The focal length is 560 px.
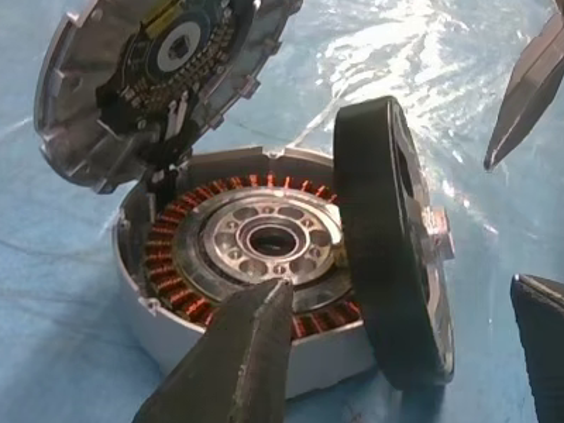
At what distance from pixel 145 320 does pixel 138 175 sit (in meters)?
0.046

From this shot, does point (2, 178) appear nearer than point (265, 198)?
No

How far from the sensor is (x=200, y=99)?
17.9 cm

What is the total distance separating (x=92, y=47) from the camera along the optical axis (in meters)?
0.128

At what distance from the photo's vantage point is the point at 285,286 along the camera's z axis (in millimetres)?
106

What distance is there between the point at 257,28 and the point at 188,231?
6.7 cm

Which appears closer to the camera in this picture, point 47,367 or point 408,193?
point 408,193

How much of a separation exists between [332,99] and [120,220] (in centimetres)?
18.3

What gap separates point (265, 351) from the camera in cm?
8.3

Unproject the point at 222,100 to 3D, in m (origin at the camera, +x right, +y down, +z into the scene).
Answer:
(-0.019, -0.036, 0.187)

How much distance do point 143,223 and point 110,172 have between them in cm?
2.4

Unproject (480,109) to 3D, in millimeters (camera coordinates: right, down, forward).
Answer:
(122, -63, 331)

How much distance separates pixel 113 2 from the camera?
123mm

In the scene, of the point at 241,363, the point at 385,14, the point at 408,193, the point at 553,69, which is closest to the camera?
the point at 241,363

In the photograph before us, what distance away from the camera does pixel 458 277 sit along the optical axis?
0.699 feet

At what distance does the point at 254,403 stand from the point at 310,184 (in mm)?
138

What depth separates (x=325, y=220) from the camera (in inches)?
7.29

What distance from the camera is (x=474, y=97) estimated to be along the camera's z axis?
1.125 feet

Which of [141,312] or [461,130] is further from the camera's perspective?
[461,130]

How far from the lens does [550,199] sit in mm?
262

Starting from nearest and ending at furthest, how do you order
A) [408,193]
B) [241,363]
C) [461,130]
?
1. [241,363]
2. [408,193]
3. [461,130]

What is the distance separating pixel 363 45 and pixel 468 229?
197mm

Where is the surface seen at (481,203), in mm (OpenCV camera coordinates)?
(95, -4, 254)
